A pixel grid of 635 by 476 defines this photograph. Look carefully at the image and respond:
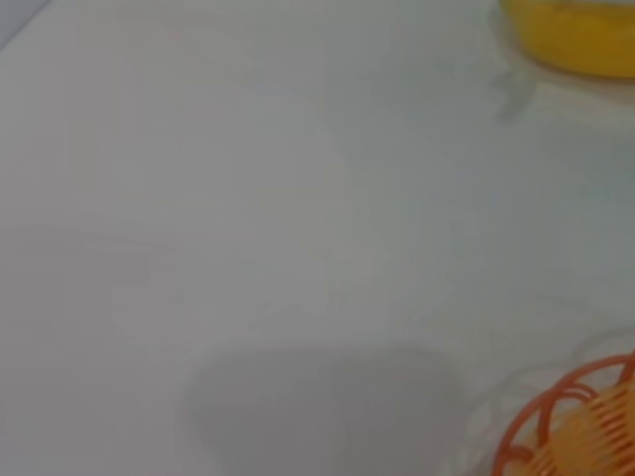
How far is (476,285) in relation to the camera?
0.295 m

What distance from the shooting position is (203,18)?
1.435 ft

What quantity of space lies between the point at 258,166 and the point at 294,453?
0.155 metres

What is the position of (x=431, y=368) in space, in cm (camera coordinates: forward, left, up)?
(27.3, -4.6, -5.3)

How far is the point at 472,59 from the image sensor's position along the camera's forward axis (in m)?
0.390

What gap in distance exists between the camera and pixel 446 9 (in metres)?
0.421

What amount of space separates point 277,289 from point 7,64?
0.816ft

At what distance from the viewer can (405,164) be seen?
34.4 cm

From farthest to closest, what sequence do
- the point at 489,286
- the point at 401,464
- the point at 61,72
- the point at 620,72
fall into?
the point at 61,72 > the point at 620,72 > the point at 489,286 > the point at 401,464

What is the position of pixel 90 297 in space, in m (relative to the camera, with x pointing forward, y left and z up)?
(0.310, 0.104, -0.027)

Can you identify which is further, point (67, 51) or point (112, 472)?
point (67, 51)

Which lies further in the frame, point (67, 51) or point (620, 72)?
point (67, 51)

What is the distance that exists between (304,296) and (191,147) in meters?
0.117

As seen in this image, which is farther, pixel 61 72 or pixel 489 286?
pixel 61 72

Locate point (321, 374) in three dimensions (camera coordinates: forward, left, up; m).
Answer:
(0.275, -0.002, -0.056)

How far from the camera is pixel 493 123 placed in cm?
35.7

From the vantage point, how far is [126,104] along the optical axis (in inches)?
15.42

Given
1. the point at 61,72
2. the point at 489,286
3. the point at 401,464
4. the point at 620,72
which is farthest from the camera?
the point at 61,72

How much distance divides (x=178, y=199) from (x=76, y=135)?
0.082m

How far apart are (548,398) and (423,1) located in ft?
0.889

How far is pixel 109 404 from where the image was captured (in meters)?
0.276

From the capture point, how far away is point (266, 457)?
10.09 inches

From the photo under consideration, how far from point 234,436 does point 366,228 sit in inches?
4.52
